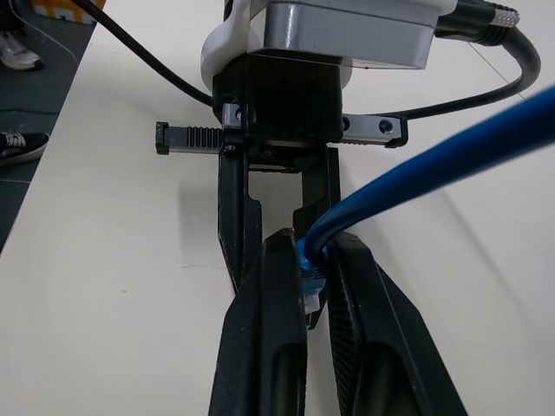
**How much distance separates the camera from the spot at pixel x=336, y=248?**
It's roughly 0.079 meters from the lens.

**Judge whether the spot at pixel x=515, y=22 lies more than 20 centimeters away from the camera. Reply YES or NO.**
NO.

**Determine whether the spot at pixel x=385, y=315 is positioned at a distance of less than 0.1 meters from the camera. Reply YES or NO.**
YES.

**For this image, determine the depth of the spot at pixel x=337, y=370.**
Estimated at 0.073 meters.

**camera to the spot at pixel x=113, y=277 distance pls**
That's 0.163 meters.

